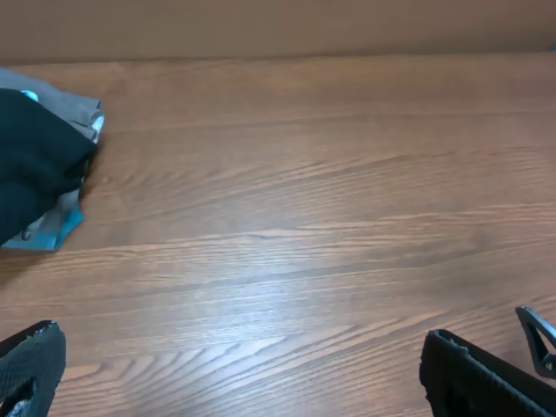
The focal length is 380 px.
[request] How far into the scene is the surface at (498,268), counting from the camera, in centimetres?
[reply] 65.8 centimetres
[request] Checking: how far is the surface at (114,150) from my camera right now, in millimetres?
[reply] 612 millimetres
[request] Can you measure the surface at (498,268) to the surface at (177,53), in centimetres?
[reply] 68.9 centimetres
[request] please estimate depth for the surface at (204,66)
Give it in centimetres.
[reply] 72.8 centimetres
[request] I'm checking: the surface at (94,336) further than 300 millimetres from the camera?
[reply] yes
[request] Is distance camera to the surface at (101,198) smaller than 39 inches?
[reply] yes
